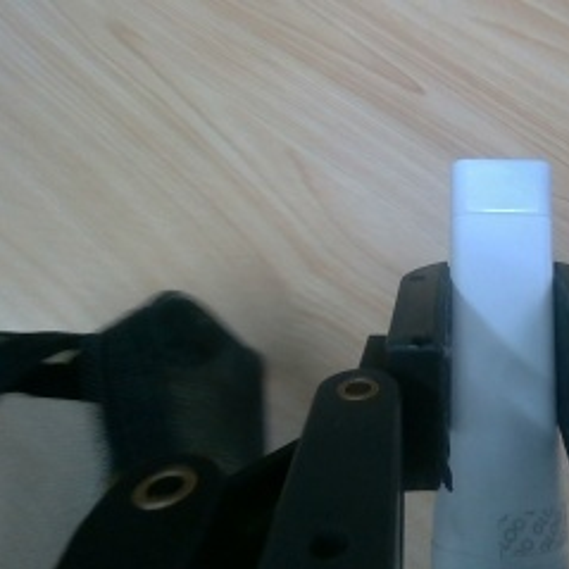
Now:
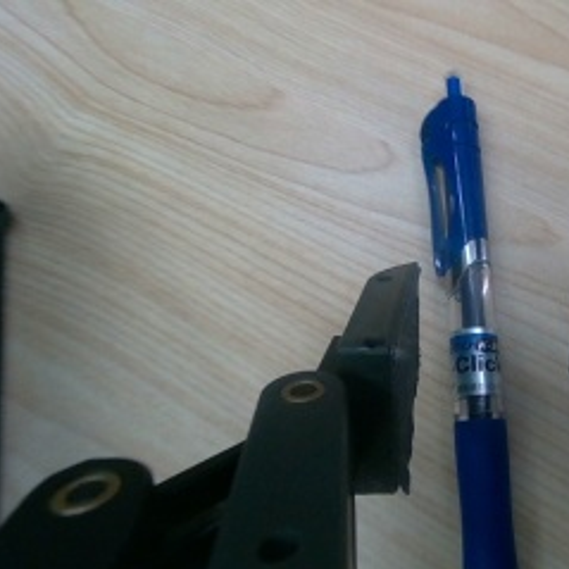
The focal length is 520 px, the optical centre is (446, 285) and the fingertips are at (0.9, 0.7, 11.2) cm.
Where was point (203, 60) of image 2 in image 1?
[412, 245]
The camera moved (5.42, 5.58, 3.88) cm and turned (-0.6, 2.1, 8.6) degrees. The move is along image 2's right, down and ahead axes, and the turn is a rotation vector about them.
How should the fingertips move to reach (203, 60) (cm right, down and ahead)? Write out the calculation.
Match in image 1: (412, 245)
Lens distortion: small
Corrected for the turn = (412, 245) rotated by (0.6, -2.1, -8.6) degrees = (387, 246)
Shift in y = 246 − 60 = 186 px
Pixels from centre = 246 − 285 = -39 px
Depth = (focal length × move down − pixels from centre × move ahead) / shift = (520 × 5.58 − (-39) × 3.88) / 186 = (2901.6 − (-151.32)) / 186 = 3052.92 / 186 = 16.4 cm
Right of the camera ≈ -7.8 cm
Down from the camera ≈ -7.2 cm
From the fingertips = (right, down, depth) − fingertips = (-7.8, -7.2, 16.4) − (0.9, 0.7, 11.2) = (-8.7, -7.9, 5.2) cm
Between the fingers? no
